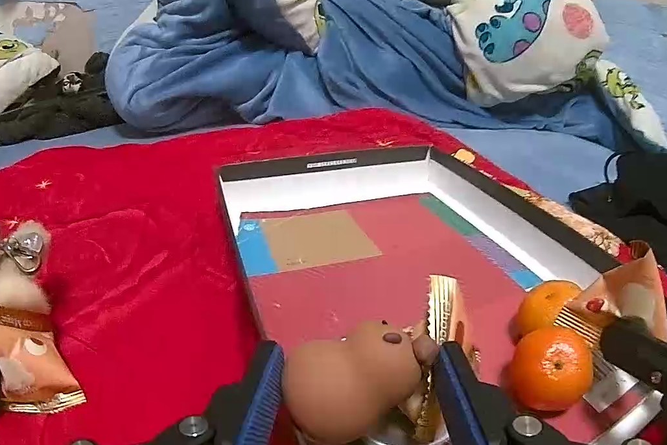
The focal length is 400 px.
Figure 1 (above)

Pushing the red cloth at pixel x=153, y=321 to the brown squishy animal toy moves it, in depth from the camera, closer
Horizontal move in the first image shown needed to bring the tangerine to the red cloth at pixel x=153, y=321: left.
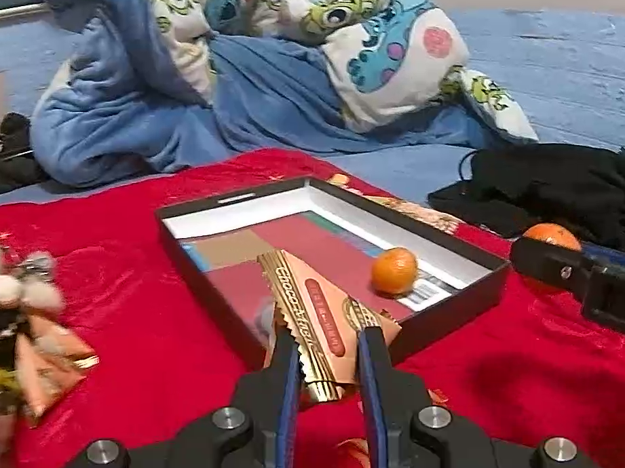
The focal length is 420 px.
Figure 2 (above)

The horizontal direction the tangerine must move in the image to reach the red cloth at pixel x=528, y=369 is right.
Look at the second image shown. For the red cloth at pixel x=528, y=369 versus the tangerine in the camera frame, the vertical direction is down.
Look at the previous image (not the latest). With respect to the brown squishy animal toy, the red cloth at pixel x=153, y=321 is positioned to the left in the frame.
